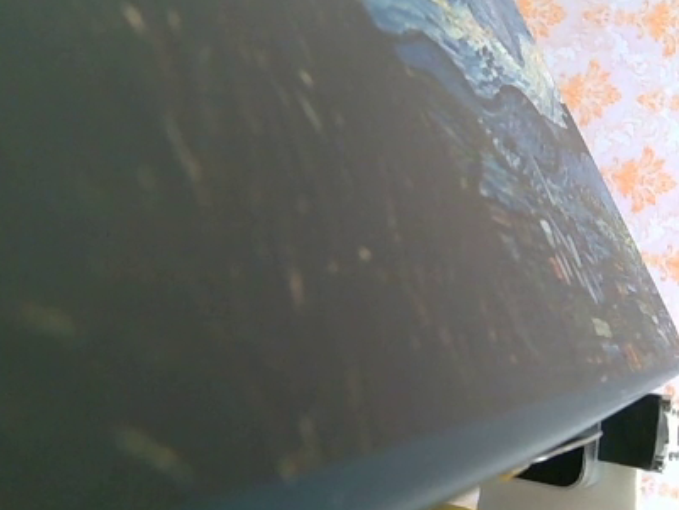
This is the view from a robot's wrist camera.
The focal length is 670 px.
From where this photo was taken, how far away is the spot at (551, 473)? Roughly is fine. Approximately 0.20 m
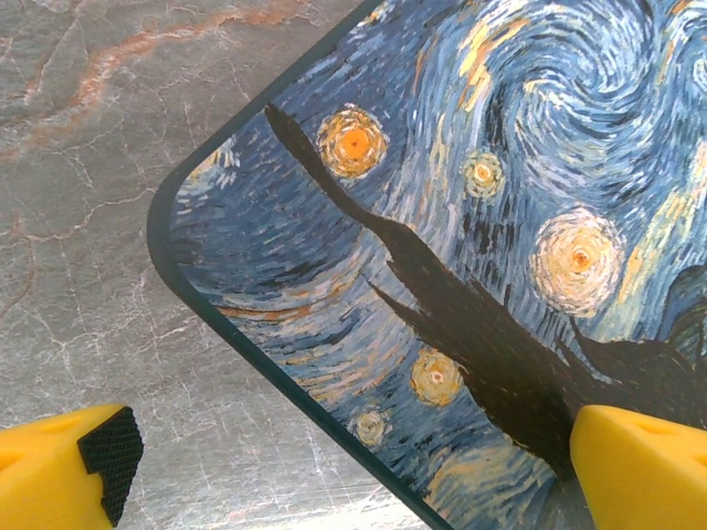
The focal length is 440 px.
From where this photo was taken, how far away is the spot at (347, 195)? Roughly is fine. Approximately 0.08 m
